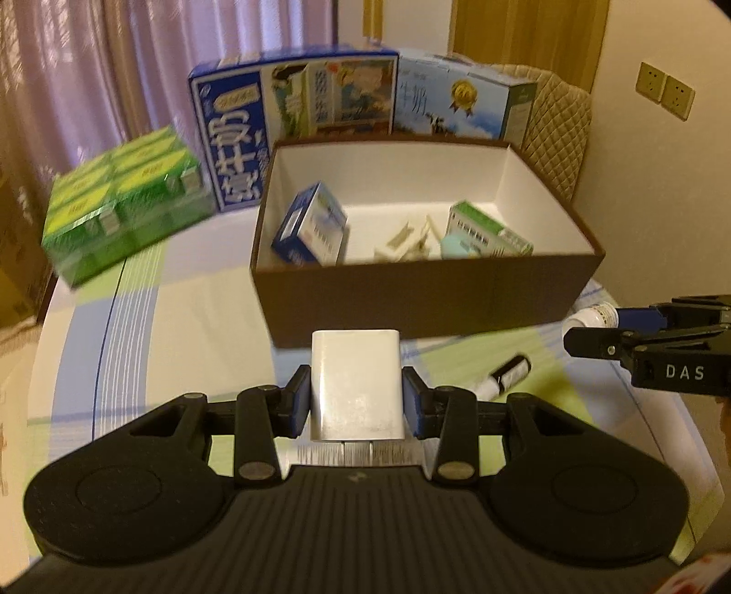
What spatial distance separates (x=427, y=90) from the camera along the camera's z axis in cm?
48.7

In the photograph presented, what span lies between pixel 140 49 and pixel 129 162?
3.049 ft

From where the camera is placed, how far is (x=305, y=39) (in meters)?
1.102

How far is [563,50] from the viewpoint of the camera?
568 millimetres

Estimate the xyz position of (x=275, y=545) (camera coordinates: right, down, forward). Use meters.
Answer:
(-0.013, 0.040, 0.041)

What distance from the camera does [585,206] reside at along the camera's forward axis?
85.0 centimetres

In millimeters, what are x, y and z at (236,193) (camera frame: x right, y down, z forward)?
(-183, -147, 481)

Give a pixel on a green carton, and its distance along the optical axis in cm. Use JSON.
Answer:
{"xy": [487, 231], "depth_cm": 39.1}

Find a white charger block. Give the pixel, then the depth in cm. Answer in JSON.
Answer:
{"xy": [355, 379], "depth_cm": 14.0}

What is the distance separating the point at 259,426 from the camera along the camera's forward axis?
78 mm

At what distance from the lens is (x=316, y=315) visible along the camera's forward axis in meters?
0.304

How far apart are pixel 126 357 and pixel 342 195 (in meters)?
0.369

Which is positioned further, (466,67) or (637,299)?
(637,299)

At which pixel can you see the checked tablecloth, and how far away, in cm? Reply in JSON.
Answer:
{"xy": [183, 302], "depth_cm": 38.4}

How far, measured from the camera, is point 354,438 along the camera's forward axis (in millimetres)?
128

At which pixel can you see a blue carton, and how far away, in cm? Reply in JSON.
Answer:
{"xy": [311, 229], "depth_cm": 36.2}

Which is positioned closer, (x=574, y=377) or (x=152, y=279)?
(x=574, y=377)

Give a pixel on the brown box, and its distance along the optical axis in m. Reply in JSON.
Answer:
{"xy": [425, 293], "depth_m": 0.294}

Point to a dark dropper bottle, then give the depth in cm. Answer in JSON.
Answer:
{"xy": [505, 377], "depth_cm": 30.1}

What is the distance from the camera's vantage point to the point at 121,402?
0.290 m

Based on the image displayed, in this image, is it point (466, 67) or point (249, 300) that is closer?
point (249, 300)

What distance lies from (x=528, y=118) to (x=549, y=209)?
231mm

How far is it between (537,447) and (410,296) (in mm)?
235
